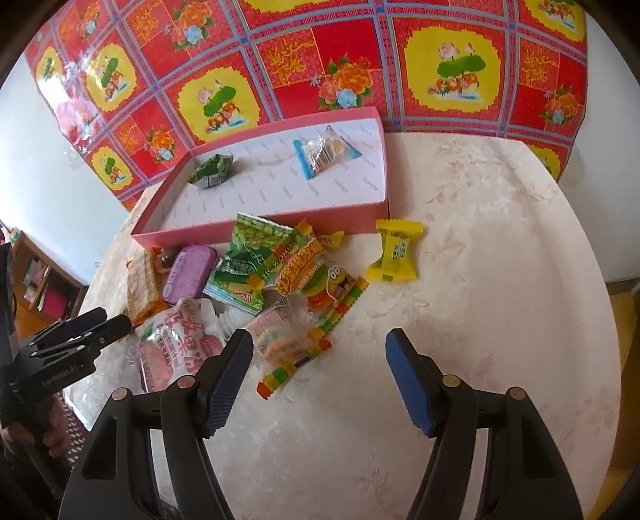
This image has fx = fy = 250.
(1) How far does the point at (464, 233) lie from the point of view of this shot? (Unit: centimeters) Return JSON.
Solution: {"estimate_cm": 15.8}
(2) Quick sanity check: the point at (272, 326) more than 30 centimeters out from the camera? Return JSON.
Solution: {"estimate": false}
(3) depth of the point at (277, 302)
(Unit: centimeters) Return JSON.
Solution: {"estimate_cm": 14.9}
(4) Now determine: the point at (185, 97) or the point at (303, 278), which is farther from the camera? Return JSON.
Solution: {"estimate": "point at (185, 97)"}
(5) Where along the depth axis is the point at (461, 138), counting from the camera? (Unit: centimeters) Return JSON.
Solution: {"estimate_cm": 22.2}
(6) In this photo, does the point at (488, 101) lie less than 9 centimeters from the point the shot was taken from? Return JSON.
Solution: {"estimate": false}
